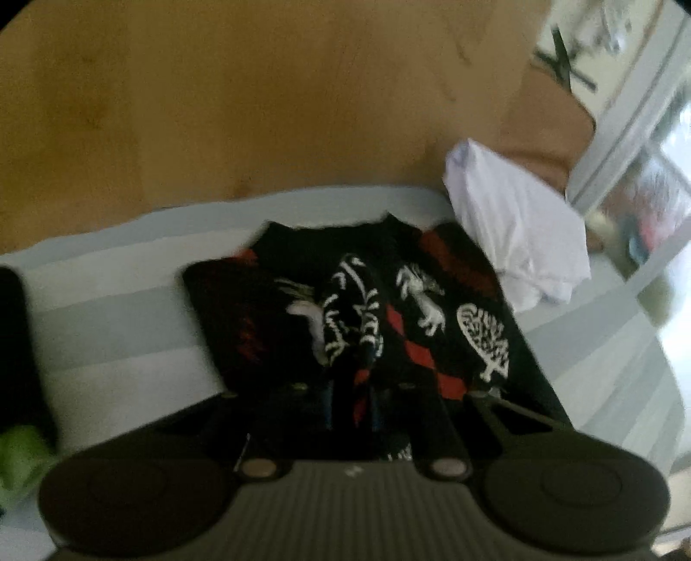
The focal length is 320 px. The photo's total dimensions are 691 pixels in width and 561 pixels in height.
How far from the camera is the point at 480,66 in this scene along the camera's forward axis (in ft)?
0.90

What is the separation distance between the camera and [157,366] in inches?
7.76

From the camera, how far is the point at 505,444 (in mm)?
64

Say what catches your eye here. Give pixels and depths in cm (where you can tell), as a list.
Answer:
- black patterned garment (389, 311)
- striped bed (108, 311): 20.8 cm

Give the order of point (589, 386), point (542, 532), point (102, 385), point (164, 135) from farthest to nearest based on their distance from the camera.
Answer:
point (589, 386)
point (164, 135)
point (102, 385)
point (542, 532)

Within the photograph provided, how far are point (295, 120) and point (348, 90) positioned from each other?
0.06 metres

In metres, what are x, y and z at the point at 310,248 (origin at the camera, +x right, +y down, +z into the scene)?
(-0.036, -0.043, 0.285)

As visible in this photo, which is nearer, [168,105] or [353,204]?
[168,105]

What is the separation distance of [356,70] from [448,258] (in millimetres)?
202

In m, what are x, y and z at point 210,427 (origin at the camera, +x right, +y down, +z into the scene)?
(-0.037, 0.034, 0.074)

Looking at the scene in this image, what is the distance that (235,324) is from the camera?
0.23 m

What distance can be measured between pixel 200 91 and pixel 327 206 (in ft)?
0.62

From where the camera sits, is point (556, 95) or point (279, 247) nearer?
point (279, 247)

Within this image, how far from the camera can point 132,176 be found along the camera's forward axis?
0.759 feet

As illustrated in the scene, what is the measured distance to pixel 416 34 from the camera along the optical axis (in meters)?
0.23

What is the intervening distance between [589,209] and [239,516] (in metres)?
0.83

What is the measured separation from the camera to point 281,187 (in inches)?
12.89

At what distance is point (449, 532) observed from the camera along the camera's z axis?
42 millimetres
